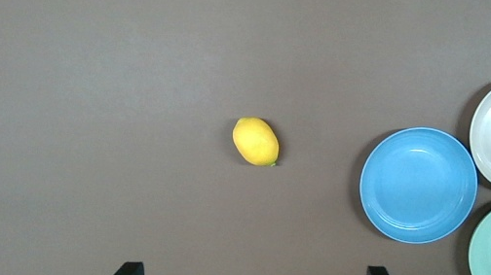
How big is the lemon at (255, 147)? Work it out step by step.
True size ≈ 7.4 cm
Opposite edges: (255, 118), (255, 164)
Size in the image = 164 − 118 = 46 px
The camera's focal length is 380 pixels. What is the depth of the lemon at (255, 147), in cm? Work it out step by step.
Distance from the camera = focal length × true size / size in the image = 380 × 7.4 / 46 = 61.1 cm
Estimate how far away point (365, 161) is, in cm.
65.1
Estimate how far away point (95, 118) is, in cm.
64.1
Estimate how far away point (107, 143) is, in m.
0.65
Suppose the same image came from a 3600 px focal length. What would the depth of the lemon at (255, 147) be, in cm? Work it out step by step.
Distance from the camera = focal length × true size / size in the image = 3600 × 7.4 / 46 = 579.1 cm
